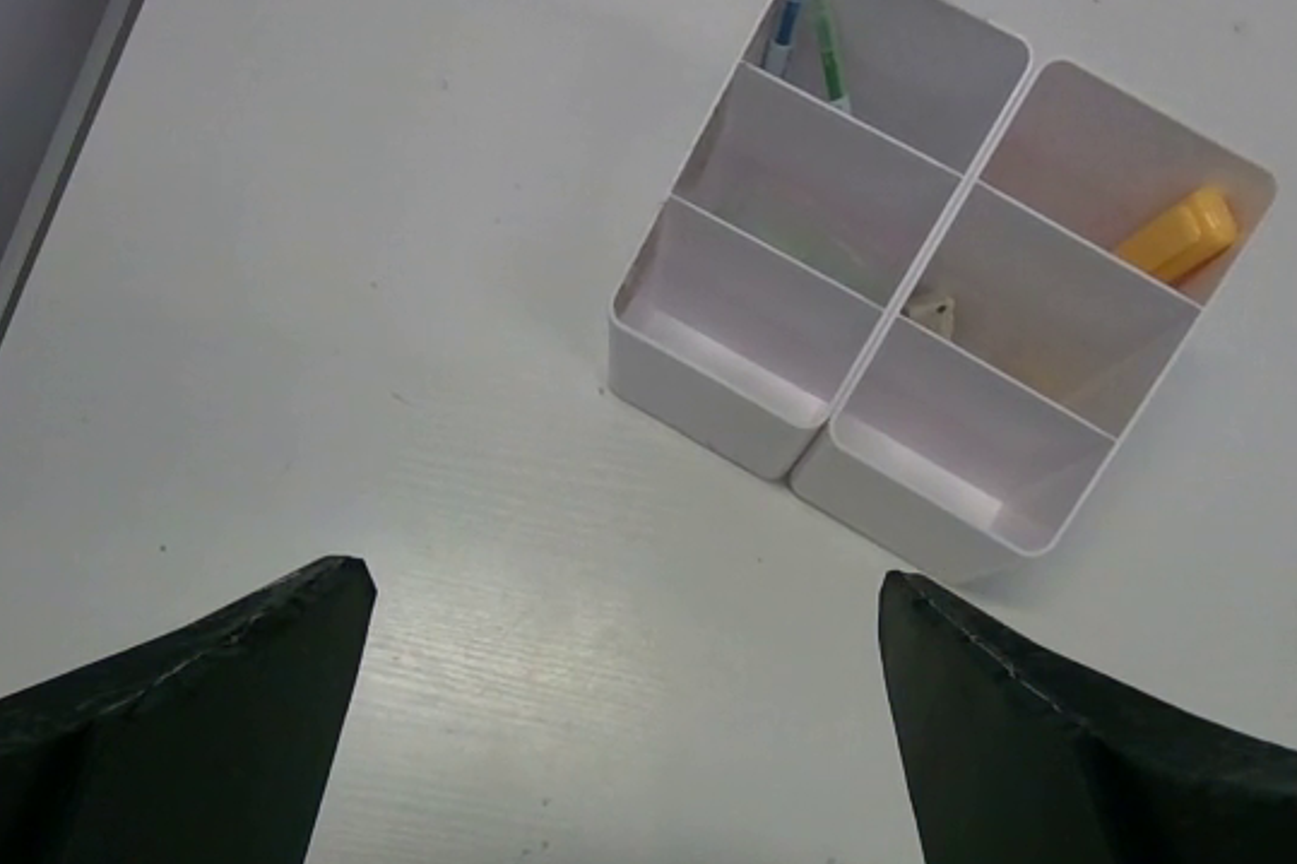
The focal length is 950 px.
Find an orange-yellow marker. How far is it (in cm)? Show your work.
Location: (1177, 241)
Opposite edges: (1162, 213), (1199, 266)
Apparent size = √((1199 - 1162)² + (266 - 213)²) = 65 px
Real size ≈ 2.4 cm
Depth = focal length × real size / apparent size = 950 × 2.4 / 65 = 35.1 cm
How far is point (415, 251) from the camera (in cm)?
43.8
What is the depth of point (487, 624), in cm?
39.1
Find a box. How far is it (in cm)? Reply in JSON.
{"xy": [723, 345], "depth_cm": 43.1}
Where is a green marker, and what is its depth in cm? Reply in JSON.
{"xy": [826, 27], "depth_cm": 35.8}
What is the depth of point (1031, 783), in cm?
8.8
